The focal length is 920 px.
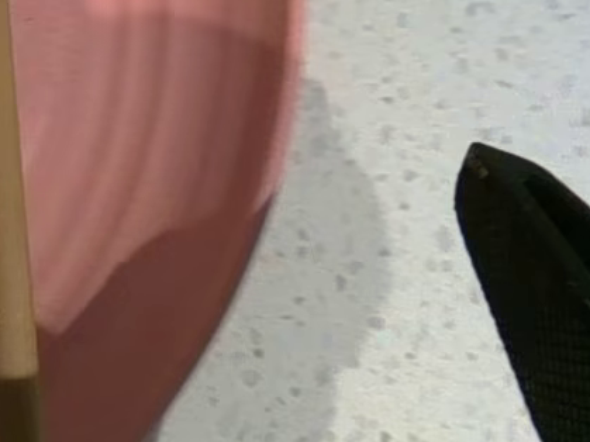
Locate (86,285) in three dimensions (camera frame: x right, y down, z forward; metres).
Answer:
(-0.033, 0.010, 0.143)

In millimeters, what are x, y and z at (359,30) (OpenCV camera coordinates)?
(11, -38, 188)

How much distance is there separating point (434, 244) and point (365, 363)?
1.17 inches

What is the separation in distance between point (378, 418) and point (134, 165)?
0.244 ft

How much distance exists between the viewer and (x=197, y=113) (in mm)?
149

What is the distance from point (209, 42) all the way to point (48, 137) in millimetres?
30

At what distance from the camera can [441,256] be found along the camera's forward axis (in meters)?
0.20

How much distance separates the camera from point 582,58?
0.23 m

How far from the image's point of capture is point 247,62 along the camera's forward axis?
0.15 m

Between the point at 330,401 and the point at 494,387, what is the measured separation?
43mm

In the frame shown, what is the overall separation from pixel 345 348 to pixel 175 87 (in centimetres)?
6.3

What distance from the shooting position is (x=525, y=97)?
216 millimetres

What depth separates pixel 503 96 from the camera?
0.695ft

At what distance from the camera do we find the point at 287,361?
175 mm

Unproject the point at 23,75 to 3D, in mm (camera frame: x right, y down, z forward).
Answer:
(-44, -24, 143)

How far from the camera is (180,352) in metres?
0.13

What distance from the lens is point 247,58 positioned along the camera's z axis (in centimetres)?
14.6

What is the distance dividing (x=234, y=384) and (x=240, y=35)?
62mm
